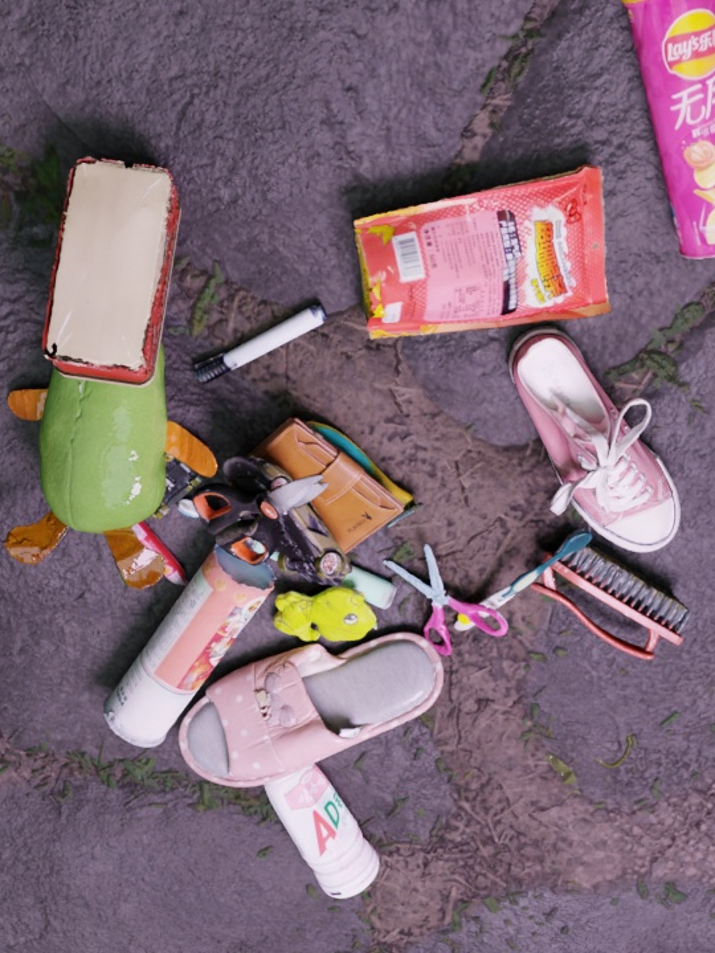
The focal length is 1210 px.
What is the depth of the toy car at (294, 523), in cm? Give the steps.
Opposite edges: (252, 455), (328, 583)
Real span parallel to the image plane ~ 13.2 cm
Span in pixels = sqrt((328 - 252)**2 + (583 - 455)**2) = 149 px
Distance = focal length * real span / span in pixels = 1210 * 13.2 / 149 = 107.2 cm
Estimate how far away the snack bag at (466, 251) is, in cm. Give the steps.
Opposite edges: (359, 272), (605, 239)
Real span parallel to the image plane ~ 20.5 cm
Span in pixels = sqrt((605 - 359)**2 + (272 - 239)**2) = 248 px
Distance = focal length * real span / span in pixels = 1210 * 20.5 / 248 = 100.0 cm
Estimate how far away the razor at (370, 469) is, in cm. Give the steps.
Opposite edges: (310, 420), (392, 527)
Real span parallel to the image plane ~ 12.3 cm
Span in pixels = sqrt((392 - 310)**2 + (527 - 420)**2) = 135 px
Distance = focal length * real span / span in pixels = 1210 * 12.3 / 135 = 110.2 cm
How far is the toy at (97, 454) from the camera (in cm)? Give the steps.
Opposite edges: (160, 349), (160, 580)
Real span parallel to the image plane ~ 20.2 cm
Span in pixels = 580 - 349 = 231 px
Distance = focal length * real span / span in pixels = 1210 * 20.2 / 231 = 105.8 cm
